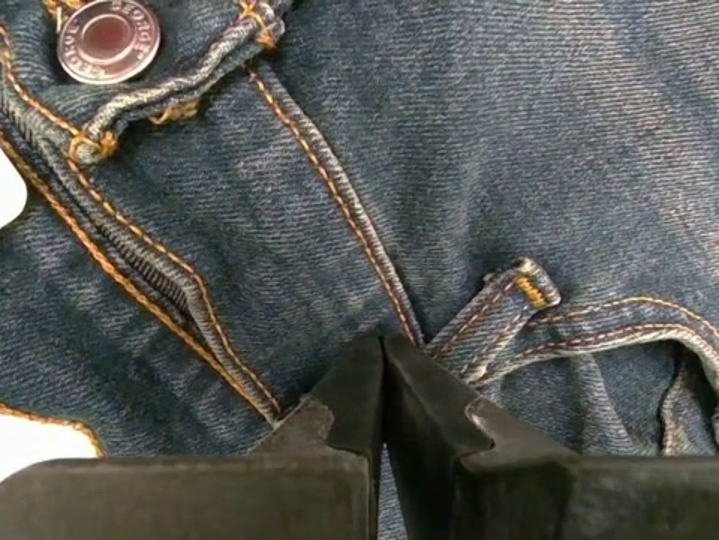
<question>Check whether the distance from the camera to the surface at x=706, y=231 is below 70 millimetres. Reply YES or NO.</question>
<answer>NO.</answer>
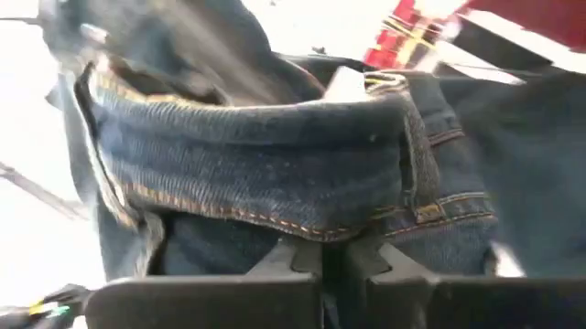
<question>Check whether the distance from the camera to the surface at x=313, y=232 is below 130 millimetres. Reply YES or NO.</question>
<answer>YES.</answer>
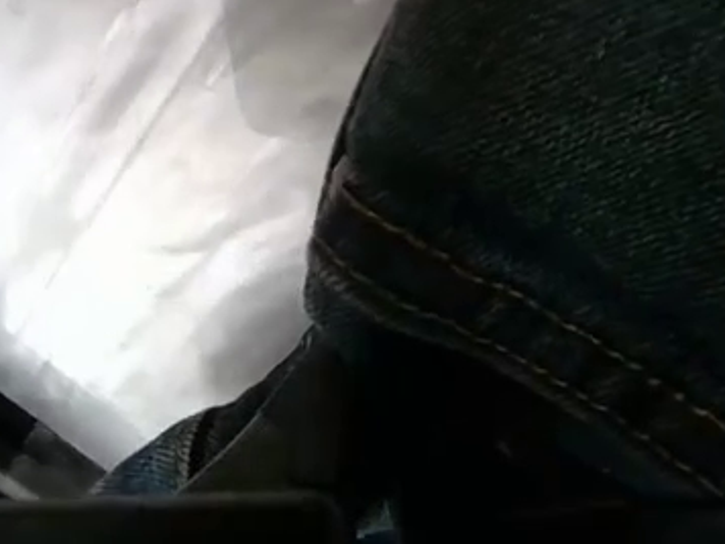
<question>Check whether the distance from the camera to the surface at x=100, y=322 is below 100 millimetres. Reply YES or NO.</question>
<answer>NO.</answer>
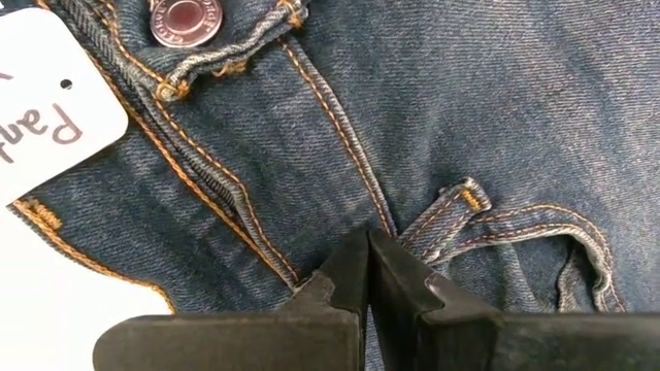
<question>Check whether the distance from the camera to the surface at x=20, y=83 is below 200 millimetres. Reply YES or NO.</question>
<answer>YES.</answer>
